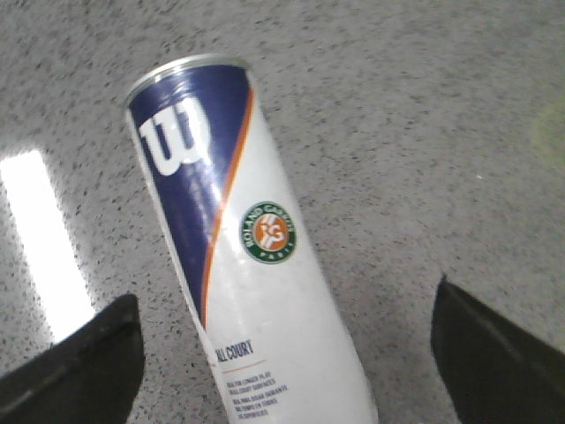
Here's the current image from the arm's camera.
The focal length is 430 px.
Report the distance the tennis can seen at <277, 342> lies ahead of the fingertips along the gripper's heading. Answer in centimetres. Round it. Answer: roughly 6 centimetres
